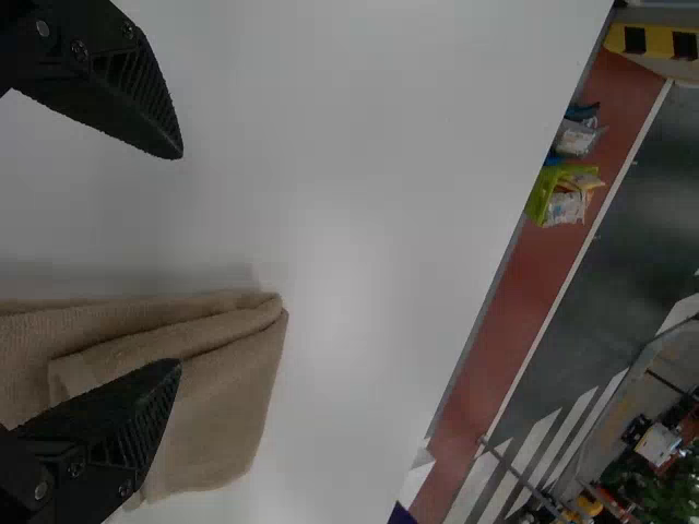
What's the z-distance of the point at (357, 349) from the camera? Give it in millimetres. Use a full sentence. From where the picture was taken, the point at (357, 349) is about 482mm away.
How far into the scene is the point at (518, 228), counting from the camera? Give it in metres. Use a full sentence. The point at (518, 228) lies at roughly 2.226m from the camera.
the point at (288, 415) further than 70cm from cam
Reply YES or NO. NO
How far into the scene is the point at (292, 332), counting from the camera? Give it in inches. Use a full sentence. From the lens, the point at (292, 332) is about 16.1in away.
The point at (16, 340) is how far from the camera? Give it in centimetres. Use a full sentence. The estimated depth of the point at (16, 340) from the camera is 24.5cm.
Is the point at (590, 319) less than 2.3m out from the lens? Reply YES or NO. NO
